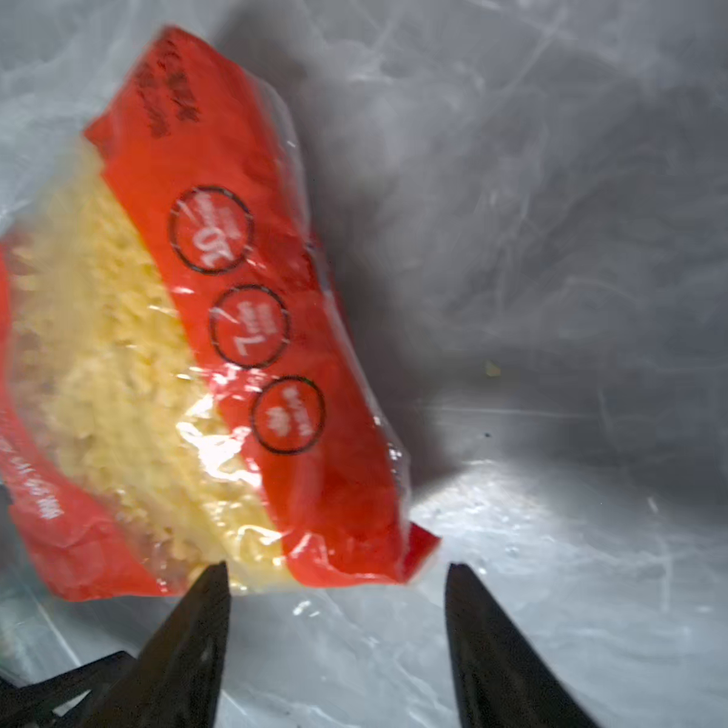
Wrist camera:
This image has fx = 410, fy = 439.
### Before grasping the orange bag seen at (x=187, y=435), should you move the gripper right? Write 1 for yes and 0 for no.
0

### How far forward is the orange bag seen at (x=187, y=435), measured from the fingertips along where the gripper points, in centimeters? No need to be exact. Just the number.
4

